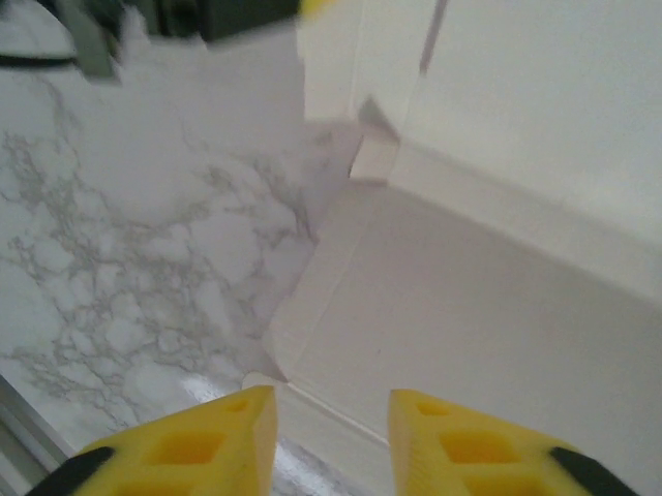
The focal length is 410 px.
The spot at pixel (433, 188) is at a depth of 255 millimeters.
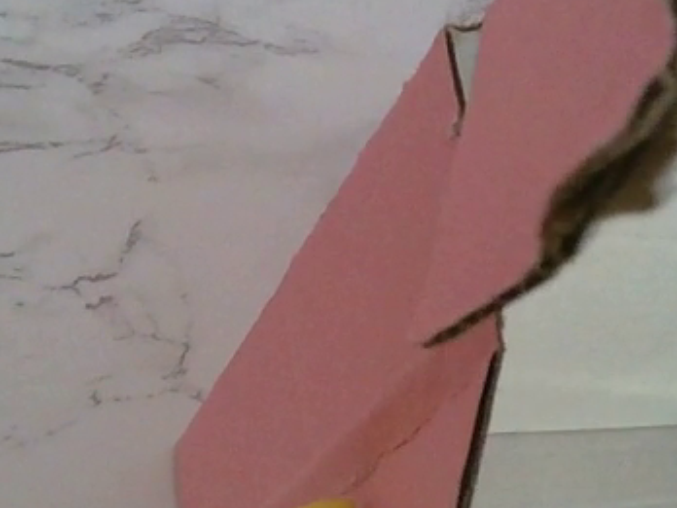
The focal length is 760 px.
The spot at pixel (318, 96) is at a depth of 256 millimeters.
